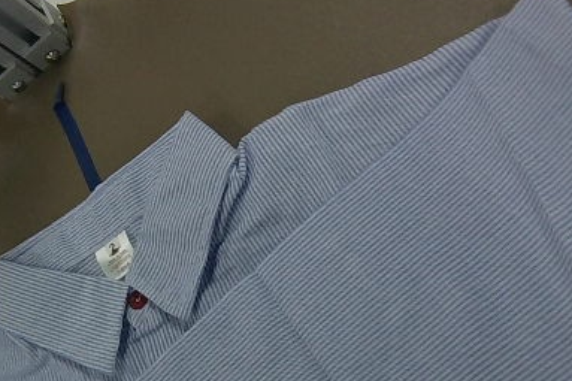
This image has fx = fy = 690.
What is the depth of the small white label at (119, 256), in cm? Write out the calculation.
Physical size ≈ 2.4 cm
Edges: (101, 270), (131, 247)
Size in the image = √((131 - 101)² + (270 - 247)²) = 38 px
Depth = focal length × physical size / size in the image = 690 × 2.4 / 38 = 43.6 cm
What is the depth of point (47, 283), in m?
0.436
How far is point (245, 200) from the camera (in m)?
0.384
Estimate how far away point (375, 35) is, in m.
0.373
